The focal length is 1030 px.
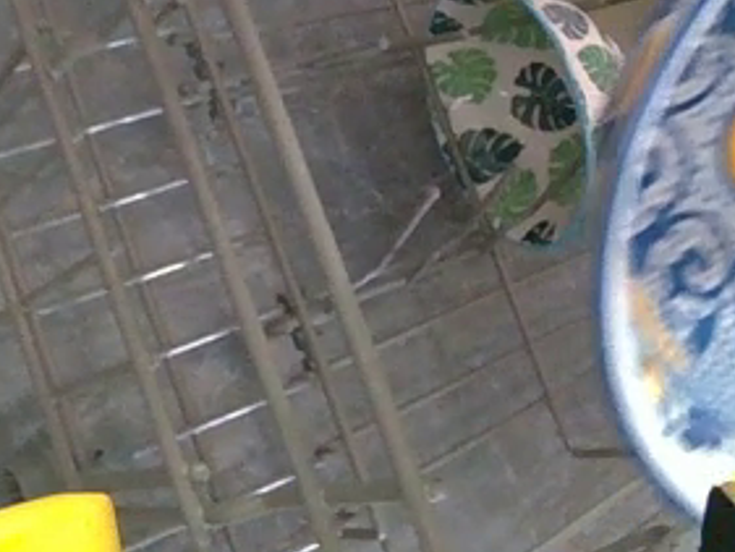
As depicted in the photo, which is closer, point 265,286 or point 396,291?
point 265,286

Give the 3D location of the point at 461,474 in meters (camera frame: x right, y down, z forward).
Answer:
(0.044, 0.091, 0.487)

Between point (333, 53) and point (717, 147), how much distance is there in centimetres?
33.3

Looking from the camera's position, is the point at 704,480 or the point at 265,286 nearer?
the point at 704,480

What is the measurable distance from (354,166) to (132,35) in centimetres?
12.0

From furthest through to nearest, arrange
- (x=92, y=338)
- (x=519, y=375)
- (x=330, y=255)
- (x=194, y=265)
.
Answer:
(x=519, y=375) → (x=194, y=265) → (x=92, y=338) → (x=330, y=255)

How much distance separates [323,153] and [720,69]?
32.0 centimetres

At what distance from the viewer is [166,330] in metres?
0.426

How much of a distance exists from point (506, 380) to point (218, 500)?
0.160 metres

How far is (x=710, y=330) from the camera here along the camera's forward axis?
19.0 centimetres

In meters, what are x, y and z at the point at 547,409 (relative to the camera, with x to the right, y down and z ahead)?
(0.090, 0.066, 0.522)

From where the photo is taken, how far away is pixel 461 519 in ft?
1.583

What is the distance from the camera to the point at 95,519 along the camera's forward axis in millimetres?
92

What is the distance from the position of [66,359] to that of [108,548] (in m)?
0.319

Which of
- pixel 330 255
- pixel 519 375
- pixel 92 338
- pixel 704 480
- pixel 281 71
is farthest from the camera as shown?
pixel 519 375

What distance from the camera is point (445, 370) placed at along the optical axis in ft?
1.625

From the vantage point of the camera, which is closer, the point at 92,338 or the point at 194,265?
the point at 92,338

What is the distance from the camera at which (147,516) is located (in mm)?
403

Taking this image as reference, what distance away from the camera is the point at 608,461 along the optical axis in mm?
536

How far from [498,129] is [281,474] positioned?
18.9 cm

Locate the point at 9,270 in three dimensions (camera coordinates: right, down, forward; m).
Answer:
(-0.134, -0.003, 0.390)

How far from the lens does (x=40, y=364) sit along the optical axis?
39.6 cm

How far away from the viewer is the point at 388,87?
51.2 centimetres
